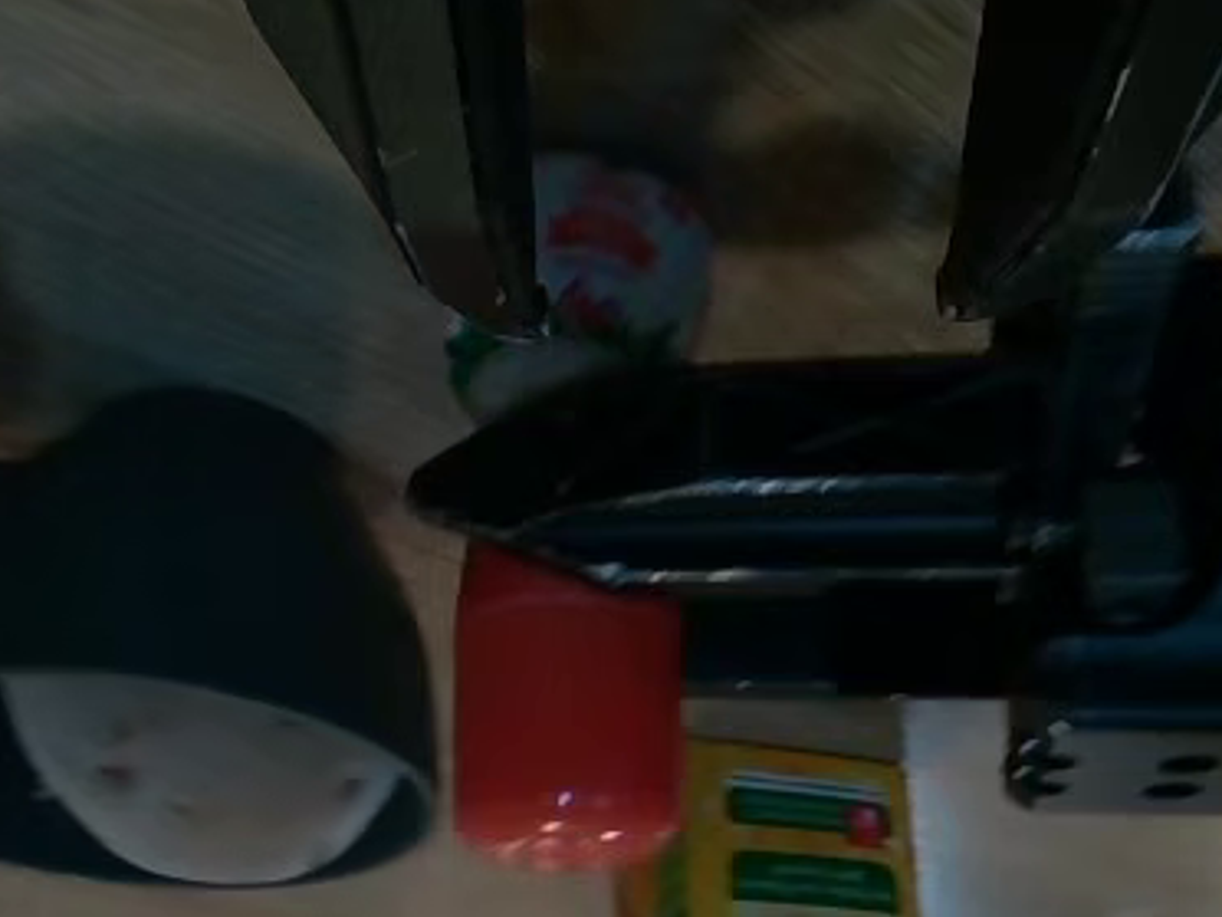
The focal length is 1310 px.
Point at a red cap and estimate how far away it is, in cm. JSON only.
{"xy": [566, 691], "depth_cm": 15.1}
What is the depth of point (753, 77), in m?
0.175
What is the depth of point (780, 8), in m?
0.165
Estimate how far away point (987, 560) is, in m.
0.142
